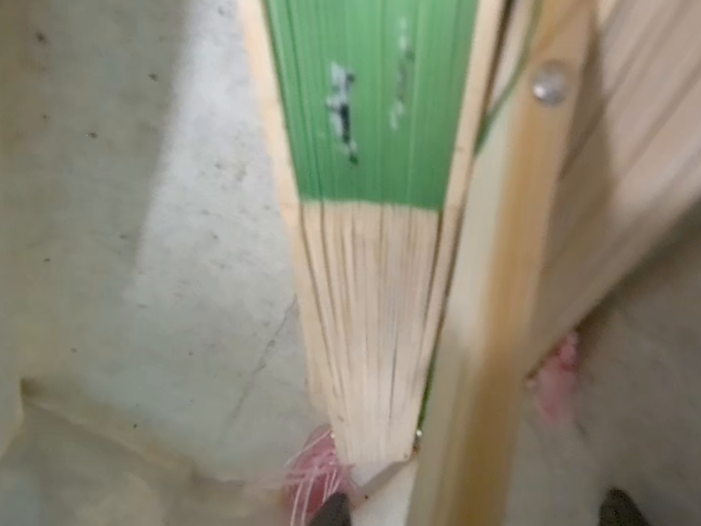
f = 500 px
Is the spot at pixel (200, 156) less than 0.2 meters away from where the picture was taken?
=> yes
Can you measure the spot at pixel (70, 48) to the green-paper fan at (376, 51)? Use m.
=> Just about 0.073 meters.
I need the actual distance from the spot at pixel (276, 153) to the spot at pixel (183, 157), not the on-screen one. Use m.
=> 0.054 meters
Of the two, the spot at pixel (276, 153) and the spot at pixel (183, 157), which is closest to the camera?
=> The spot at pixel (276, 153) is nearer the lens.
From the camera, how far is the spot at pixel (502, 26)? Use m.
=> Close to 0.057 meters.
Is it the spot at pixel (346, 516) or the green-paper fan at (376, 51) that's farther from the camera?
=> The spot at pixel (346, 516) lies farther out.
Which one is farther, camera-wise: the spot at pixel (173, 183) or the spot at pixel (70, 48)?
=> The spot at pixel (173, 183) is farther.
